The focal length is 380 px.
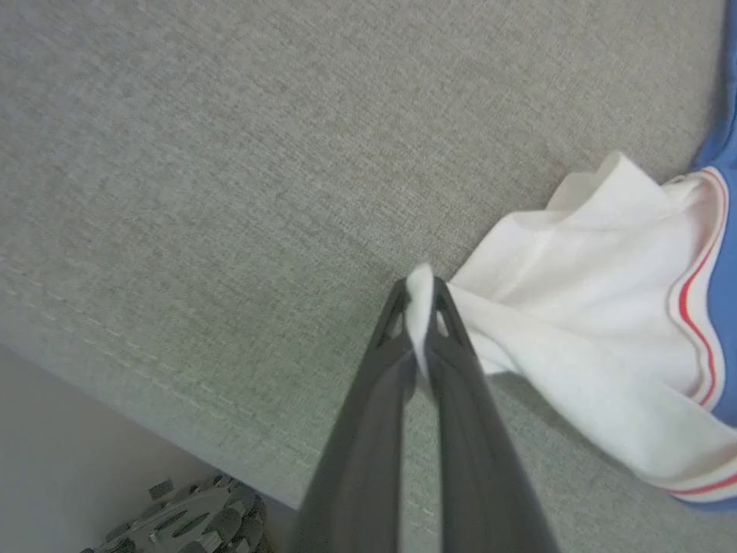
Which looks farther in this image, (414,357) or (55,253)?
(55,253)

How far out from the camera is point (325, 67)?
118 mm

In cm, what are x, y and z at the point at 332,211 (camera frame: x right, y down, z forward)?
(-1.1, -2.0, 11.6)

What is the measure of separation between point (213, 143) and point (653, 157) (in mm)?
166

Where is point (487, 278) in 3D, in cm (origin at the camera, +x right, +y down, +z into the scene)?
(4.0, 0.0, 12.1)

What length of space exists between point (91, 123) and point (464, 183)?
0.11 metres

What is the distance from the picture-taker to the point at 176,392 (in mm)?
111

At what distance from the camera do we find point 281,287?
0.11m

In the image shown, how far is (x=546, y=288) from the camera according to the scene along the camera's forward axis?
11.9 centimetres

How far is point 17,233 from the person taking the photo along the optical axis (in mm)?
103

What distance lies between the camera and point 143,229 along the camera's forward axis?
0.11 metres

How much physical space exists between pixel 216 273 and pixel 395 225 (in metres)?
0.06

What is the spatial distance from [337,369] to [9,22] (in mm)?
135

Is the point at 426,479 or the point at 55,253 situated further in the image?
the point at 426,479

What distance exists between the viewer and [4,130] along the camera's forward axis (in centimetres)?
10.3

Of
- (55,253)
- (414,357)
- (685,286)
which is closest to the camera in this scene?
(414,357)

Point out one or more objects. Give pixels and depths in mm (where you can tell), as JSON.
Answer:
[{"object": "white sleeve", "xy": [592, 292], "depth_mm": 120}, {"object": "wheel", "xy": [186, 521]}]

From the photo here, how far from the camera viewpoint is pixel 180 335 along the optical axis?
111 mm
